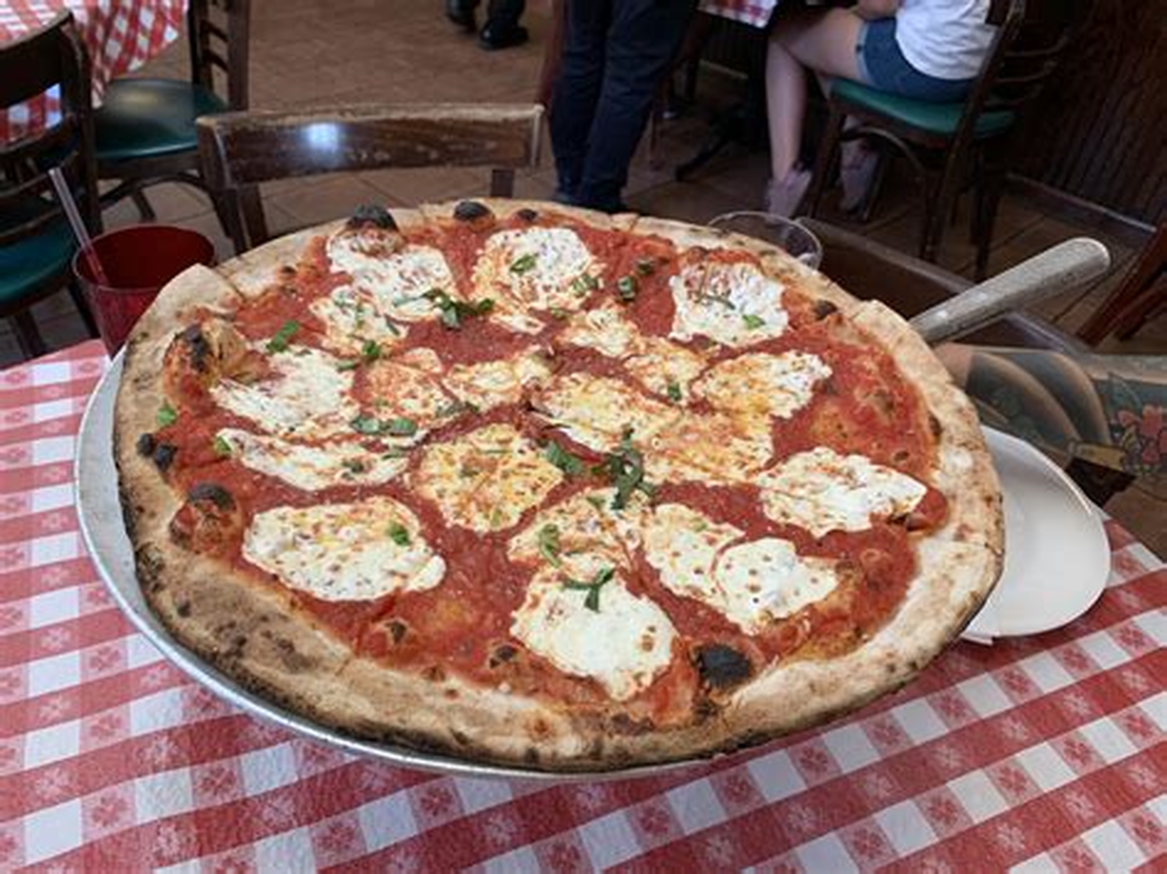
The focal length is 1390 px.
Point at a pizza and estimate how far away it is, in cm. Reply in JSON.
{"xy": [552, 488], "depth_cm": 75.2}
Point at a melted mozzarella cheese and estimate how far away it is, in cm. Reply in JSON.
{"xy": [343, 550], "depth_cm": 68.8}
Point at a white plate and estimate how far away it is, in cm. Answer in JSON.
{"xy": [1042, 545], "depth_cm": 76.6}
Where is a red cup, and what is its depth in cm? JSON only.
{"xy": [136, 274], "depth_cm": 84.5}
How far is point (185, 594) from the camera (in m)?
0.64
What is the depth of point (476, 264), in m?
0.91
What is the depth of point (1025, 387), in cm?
76.5
